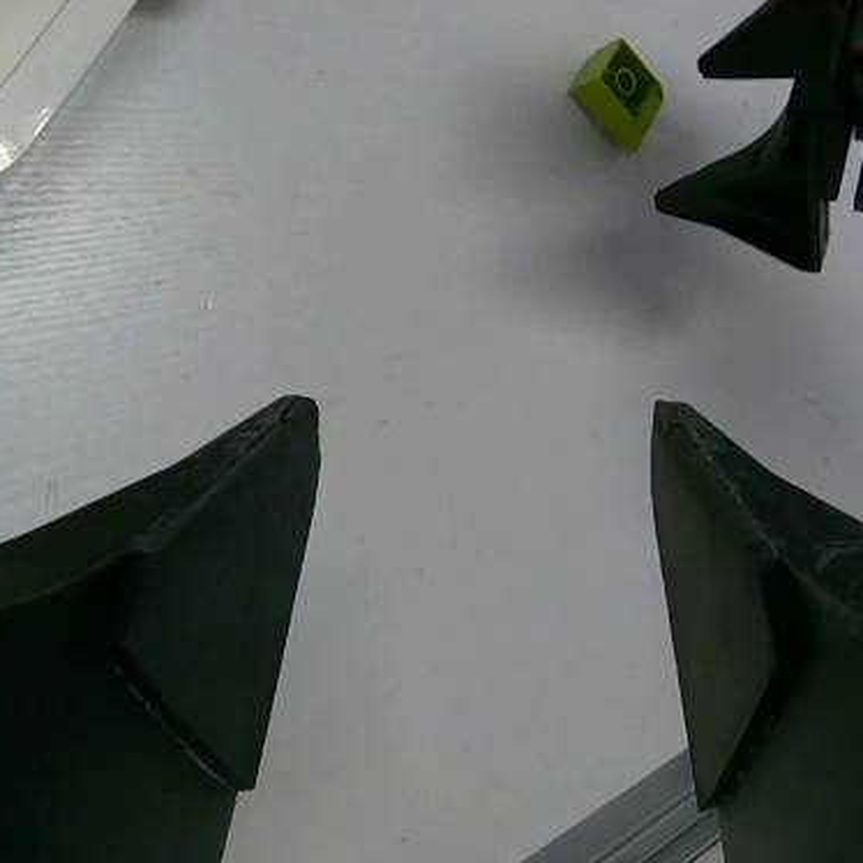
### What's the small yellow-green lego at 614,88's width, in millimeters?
45

